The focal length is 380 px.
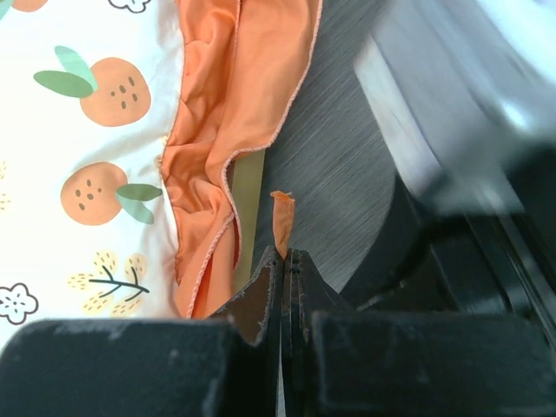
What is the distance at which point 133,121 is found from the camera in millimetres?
214

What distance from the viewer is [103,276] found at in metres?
0.20

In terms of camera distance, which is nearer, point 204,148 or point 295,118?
point 204,148

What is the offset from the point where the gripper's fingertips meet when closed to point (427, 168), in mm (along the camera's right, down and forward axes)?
(23, -26, -83)

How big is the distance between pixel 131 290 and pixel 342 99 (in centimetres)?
22.3

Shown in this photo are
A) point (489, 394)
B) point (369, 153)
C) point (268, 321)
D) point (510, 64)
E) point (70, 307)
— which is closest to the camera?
point (489, 394)

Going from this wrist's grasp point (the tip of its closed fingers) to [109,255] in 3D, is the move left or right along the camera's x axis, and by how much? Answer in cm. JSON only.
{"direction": "left", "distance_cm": 9.5}

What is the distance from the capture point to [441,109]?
61 millimetres

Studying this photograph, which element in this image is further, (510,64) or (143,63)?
(143,63)

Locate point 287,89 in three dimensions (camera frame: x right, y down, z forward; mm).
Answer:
(6, -74, 231)

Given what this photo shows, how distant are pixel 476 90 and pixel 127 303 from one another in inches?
8.01

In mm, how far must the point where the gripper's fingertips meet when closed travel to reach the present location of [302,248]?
175

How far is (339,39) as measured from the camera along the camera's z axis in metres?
0.32

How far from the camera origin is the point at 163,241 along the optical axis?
0.22 meters

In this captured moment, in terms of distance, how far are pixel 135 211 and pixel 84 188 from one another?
28mm

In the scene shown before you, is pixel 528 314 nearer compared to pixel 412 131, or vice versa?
pixel 412 131

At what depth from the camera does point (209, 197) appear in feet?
0.74

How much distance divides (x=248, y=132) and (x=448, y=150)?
18.0 cm

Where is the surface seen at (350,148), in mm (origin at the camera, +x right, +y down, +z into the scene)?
(62, -50, 316)

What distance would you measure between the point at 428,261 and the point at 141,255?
159 millimetres

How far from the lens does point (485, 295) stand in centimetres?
9.6

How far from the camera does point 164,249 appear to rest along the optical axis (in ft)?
0.73

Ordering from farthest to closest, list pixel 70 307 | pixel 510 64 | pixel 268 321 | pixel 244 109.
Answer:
pixel 244 109 > pixel 70 307 > pixel 268 321 > pixel 510 64

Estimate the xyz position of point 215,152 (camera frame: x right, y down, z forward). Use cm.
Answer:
(-3.8, -3.5, 23.3)

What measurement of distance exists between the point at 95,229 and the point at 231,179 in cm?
8.0

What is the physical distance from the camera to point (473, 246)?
101 millimetres

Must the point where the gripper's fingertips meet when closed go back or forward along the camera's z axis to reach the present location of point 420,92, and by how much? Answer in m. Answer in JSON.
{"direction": "back", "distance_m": 0.085}
